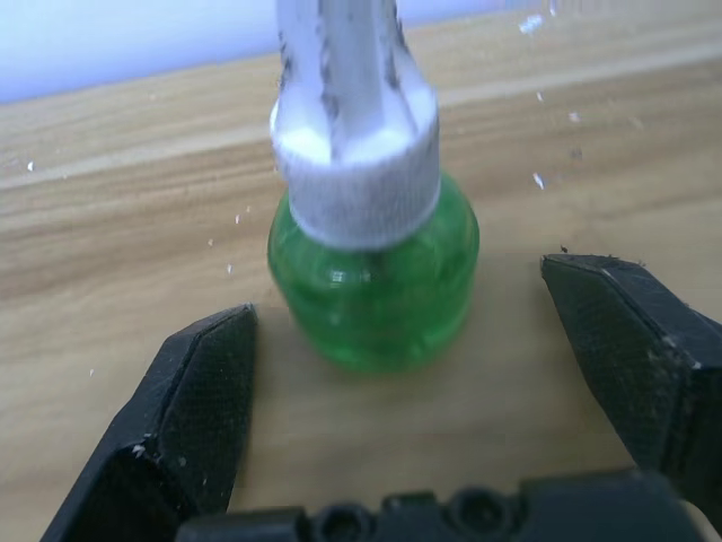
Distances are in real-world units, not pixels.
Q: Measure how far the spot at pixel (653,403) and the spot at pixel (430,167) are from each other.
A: About 48 millimetres.
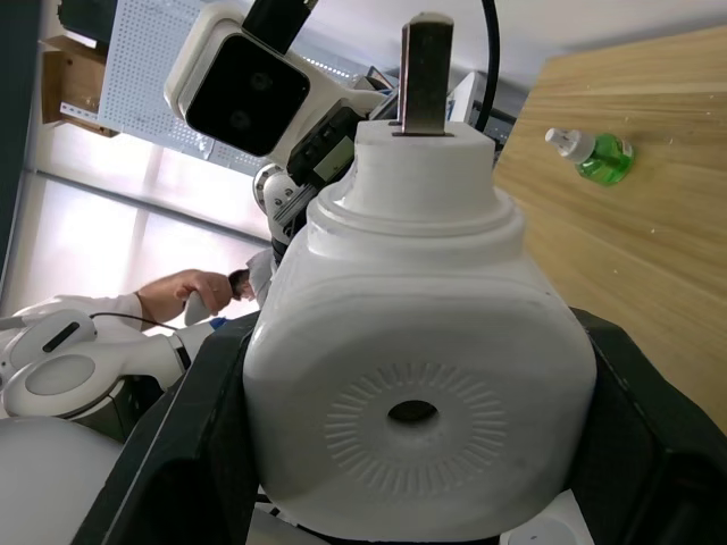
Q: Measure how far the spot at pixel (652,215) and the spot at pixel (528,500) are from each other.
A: About 399 millimetres.
